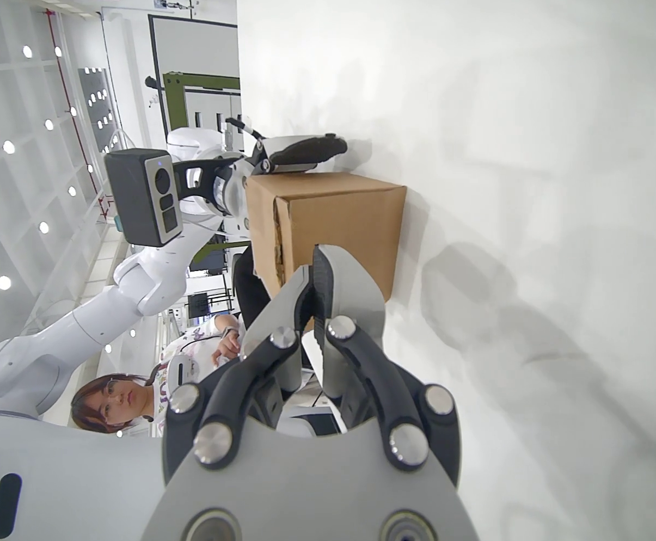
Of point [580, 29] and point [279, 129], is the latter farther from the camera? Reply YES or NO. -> YES
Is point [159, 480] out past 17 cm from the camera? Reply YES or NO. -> YES
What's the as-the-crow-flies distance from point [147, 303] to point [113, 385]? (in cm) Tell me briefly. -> roughly 60.3 cm
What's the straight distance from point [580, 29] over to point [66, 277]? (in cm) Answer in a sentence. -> I'd say 606.8 cm.
